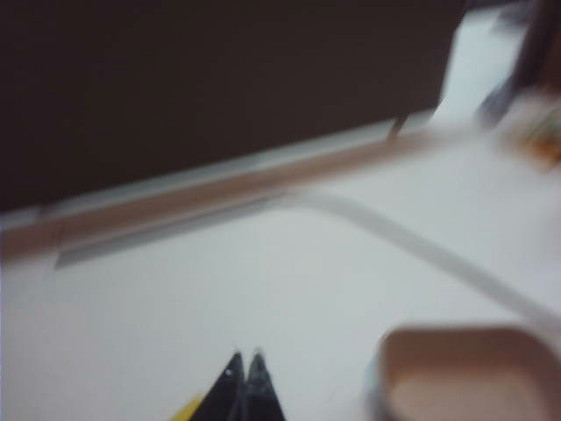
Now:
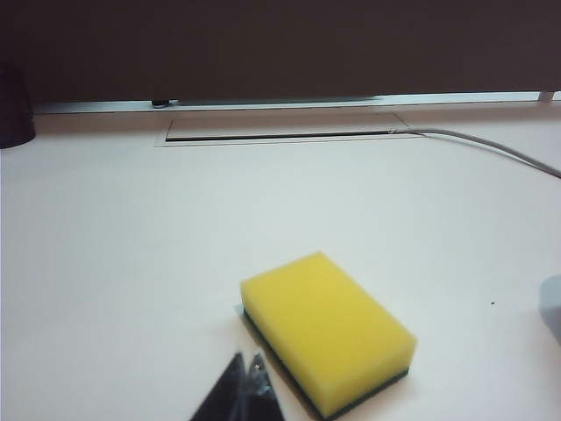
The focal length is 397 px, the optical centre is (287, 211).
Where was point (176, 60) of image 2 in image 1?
[53, 170]
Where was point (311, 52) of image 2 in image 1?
[184, 137]
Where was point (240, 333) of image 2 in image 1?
out of view
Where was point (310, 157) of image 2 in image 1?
[199, 249]
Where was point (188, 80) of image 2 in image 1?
[70, 183]
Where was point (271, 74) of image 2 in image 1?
[151, 162]
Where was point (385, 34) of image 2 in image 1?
[247, 111]
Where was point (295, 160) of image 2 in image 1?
[186, 255]
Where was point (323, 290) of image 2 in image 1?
out of view
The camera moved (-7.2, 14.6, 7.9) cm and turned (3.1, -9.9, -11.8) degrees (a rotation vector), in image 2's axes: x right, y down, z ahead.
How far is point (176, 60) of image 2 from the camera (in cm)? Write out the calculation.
In image 1: (53, 170)
Lens distortion: small
With the camera's turn undone = (53, 170) rotated by (-3.1, 9.9, 11.8) degrees = (148, 158)
Disparity in y = 158 - 60 = 98 px
Pixels from centre = 158 - 211 = -53 px
Depth = (focal length * move down - pixels from centre * move ahead) / disparity = (397 * 14.6 - (-53) * 7.9) / 98 = (5796.2 - (-418.7)) / 98 = 6214.9 / 98 = 63.4 cm
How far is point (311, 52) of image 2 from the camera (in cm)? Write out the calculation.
In image 1: (184, 137)
Lens distortion: small
With the camera's turn undone = (184, 137) rotated by (-3.1, 9.9, 11.8) degrees = (269, 149)
Disparity in y = 149 - 52 = 97 px
Pixels from centre = 149 - 211 = -62 px
Depth = (focal length * move down - pixels from centre * move ahead) / disparity = (397 * 14.6 - (-62) * 7.9) / 97 = (5796.2 - (-489.8)) / 97 = 6286 / 97 = 64.8 cm
